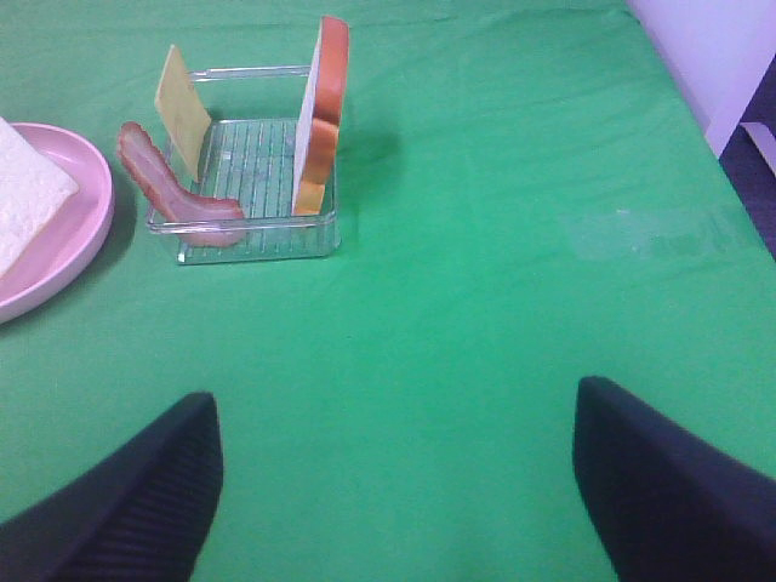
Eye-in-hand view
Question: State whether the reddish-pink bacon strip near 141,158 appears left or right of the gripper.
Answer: Left.

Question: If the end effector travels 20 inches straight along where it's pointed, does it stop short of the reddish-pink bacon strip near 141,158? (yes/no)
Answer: No.

